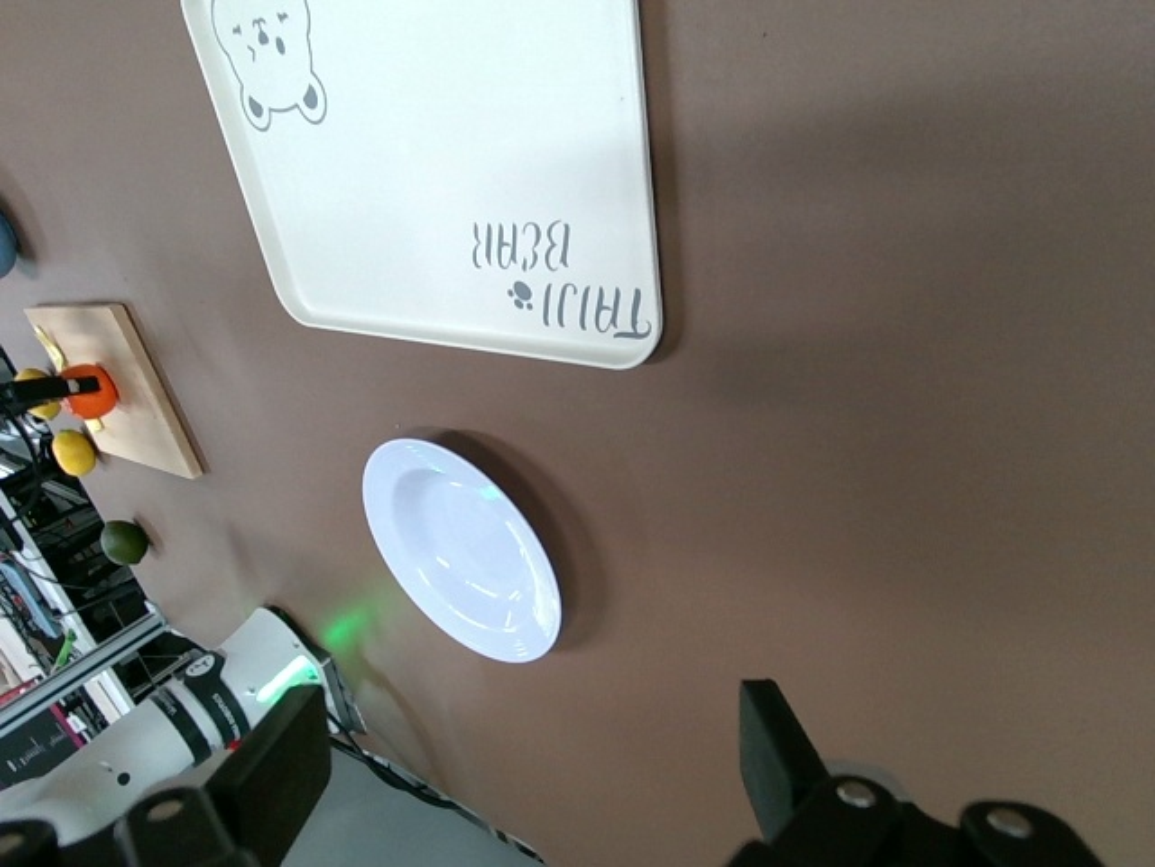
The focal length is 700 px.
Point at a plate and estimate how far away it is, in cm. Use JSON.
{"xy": [461, 551], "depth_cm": 62.3}
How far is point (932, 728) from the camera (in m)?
0.417
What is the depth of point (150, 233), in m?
0.716
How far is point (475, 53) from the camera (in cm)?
39.0
